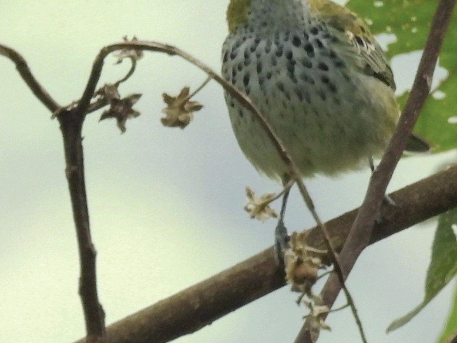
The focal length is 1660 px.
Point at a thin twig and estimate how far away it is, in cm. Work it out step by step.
Pixel: (83, 223)
Edges: (68, 111), (97, 342)
Apparent size = √((97 - 68)² + (342 - 111)²) = 233 px
True size ≈ 7.3 cm
Distance = focal length · true size / apparent size = 1660 · 7.3 / 233 = 52.0 cm
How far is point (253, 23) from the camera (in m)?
0.920
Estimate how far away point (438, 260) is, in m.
0.623
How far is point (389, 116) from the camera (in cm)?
89.8
